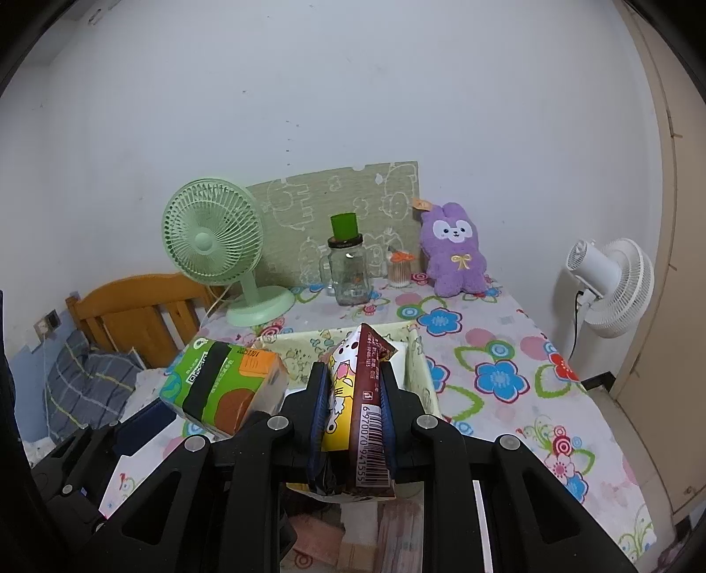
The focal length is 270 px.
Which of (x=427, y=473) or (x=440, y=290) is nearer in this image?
(x=427, y=473)

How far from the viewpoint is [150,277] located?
0.68m

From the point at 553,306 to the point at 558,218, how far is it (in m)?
0.29

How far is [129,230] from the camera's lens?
637 millimetres

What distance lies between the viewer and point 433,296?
21.95 inches

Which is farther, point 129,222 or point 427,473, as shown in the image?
point 129,222

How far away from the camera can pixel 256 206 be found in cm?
43.8

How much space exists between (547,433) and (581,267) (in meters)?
0.49

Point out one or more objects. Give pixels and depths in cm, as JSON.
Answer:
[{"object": "cartoon tissue pack", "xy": [353, 397], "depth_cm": 9.4}]

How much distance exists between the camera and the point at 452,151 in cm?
54.3

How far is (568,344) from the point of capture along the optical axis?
0.62 m

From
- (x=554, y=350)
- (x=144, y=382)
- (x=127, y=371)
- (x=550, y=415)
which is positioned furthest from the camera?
(x=127, y=371)

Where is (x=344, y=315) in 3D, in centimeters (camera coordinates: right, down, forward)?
(-1.2, 2.7, 54.6)

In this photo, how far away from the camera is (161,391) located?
0.13m

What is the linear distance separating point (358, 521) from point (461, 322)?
36.8cm

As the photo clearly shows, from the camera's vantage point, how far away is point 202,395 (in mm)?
126

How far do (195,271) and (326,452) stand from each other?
1.622 feet

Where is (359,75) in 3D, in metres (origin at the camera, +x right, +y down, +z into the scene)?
(0.020, -0.522, 0.465)
